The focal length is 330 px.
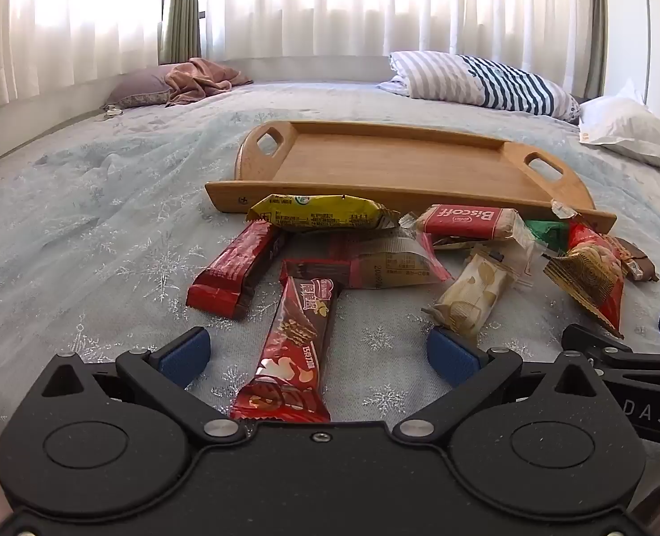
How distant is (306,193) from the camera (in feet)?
0.808

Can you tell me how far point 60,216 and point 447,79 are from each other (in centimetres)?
125.6

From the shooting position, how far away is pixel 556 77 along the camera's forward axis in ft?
4.347

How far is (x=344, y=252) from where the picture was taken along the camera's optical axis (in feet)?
0.610

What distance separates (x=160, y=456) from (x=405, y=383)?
10.4 centimetres

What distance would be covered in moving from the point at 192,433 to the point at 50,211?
0.323 meters

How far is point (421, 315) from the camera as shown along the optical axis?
0.537 feet

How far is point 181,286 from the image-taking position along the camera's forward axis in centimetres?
17.6

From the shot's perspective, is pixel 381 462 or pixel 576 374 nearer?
pixel 381 462

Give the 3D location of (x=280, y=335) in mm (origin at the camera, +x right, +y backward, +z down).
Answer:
(-20, -135, 28)

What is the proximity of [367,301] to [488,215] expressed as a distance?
99mm

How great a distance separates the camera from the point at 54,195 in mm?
282

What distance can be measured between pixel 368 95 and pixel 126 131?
2.525 ft

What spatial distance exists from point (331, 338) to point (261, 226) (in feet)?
0.308

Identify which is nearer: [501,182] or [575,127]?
[501,182]

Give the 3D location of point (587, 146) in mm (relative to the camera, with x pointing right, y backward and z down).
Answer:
(786, -740, -355)

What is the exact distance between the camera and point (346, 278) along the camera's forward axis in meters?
0.178

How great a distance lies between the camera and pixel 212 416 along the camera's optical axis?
0.065 meters

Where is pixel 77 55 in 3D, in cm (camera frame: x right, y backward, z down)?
(-87.4, -72.1, -72.2)

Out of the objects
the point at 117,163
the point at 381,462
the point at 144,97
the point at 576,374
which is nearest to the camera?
the point at 381,462

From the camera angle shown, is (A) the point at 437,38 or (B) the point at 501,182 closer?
(B) the point at 501,182

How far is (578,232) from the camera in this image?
0.185 meters

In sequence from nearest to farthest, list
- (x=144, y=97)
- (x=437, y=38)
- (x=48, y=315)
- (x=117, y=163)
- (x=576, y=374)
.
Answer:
(x=576, y=374), (x=48, y=315), (x=117, y=163), (x=144, y=97), (x=437, y=38)
